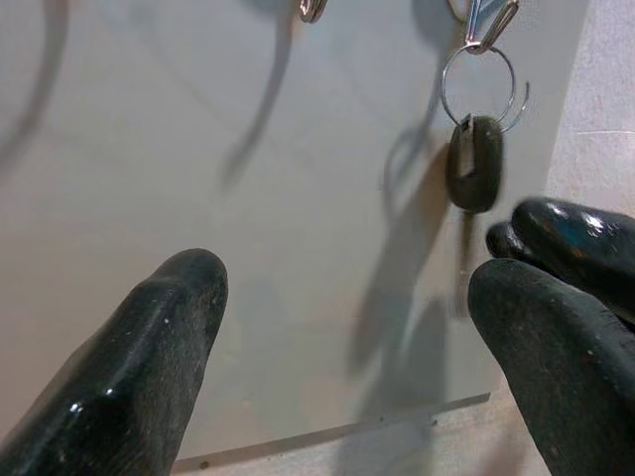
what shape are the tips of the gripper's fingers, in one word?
rounded
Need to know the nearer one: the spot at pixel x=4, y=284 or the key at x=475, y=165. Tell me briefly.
Going with the spot at pixel x=4, y=284.
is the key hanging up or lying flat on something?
hanging up
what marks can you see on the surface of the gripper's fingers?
they have small pale specks scattered over them.
